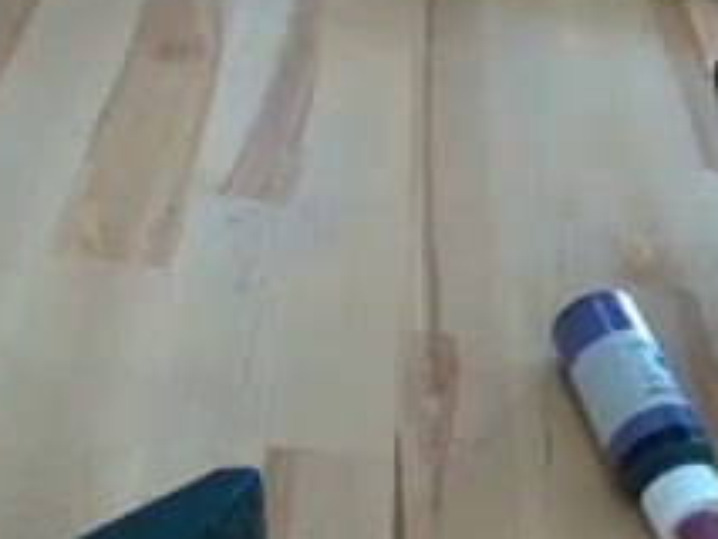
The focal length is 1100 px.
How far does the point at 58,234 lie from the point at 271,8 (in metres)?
0.201

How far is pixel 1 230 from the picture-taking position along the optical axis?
17.13 inches

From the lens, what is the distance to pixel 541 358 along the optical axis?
424 millimetres

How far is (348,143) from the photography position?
511mm

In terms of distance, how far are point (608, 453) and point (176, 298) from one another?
0.553ft

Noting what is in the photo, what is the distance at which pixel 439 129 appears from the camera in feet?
1.737

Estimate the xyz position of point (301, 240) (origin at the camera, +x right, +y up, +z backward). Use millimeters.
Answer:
(-21, 11, -457)

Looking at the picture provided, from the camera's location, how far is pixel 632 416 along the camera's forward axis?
370 mm

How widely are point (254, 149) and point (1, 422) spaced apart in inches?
6.90

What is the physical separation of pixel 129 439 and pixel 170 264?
8.6 cm

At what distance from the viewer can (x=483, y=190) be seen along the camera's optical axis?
0.499 m

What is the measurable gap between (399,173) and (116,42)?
148 mm

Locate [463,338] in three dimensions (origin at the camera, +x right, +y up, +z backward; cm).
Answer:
(4.2, -2.7, -42.8)

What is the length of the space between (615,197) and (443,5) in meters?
0.170

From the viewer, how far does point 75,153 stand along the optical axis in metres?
0.475

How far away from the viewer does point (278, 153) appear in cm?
49.7

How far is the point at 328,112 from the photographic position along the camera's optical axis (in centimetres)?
52.5

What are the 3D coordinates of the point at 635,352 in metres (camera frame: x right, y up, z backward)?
(0.100, -0.030, -0.386)
